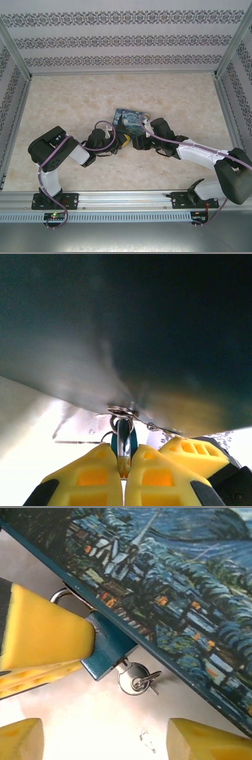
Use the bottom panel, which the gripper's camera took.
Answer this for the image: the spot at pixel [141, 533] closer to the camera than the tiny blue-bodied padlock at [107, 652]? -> Yes.
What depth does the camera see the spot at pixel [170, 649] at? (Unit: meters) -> 0.082 meters.
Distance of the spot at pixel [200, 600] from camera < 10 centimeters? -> Yes.
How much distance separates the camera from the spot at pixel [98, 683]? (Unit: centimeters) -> 17.4 centimeters.
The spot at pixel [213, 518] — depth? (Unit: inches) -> 3.4 inches.
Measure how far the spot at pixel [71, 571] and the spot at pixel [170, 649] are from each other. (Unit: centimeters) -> 4.9 centimeters.
